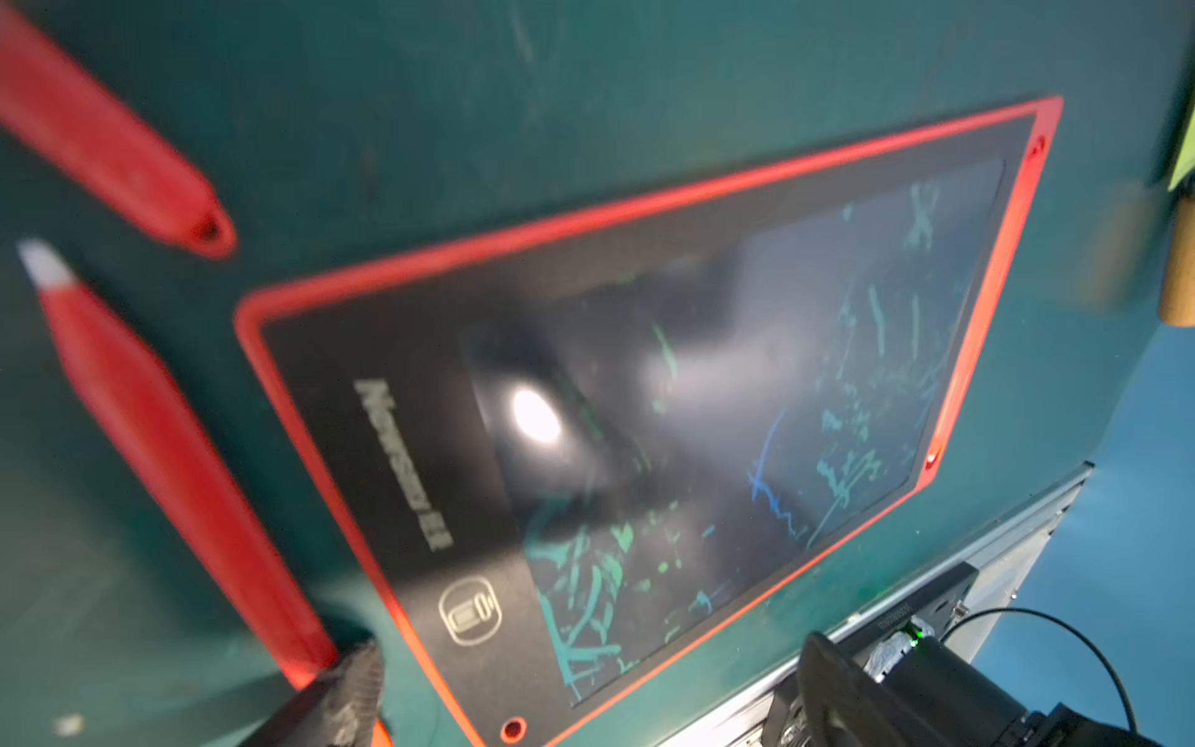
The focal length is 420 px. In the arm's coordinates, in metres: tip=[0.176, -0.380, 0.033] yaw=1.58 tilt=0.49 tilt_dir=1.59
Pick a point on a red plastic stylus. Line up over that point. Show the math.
Red plastic stylus: pixel (175, 453)
Spot straight below the gripper: (555, 582)
Error right in the picture ~ -0.058 m
Error up in the picture ~ 0.056 m
Picture right, in the arm's axes = (cos(yaw), sin(yaw)) = (cos(1.58), sin(1.58)) = (-0.009, 1.000)
Picture up, in the arm's axes = (-sin(yaw), cos(yaw)) = (-1.000, -0.009)
Move = error right * picture right + error up * picture up = -0.058 * (-0.009, 1.000) + 0.056 * (-1.000, -0.009) = (-0.055, -0.059) m
New position = tip + move = (0.176, -0.380) + (-0.055, -0.059) = (0.121, -0.439) m
Length of the move = sqrt((-0.055)**2 + (-0.059)**2) = 0.081 m
Lined up already (within 0.02 m)? 0.081 >= 0.02, so no
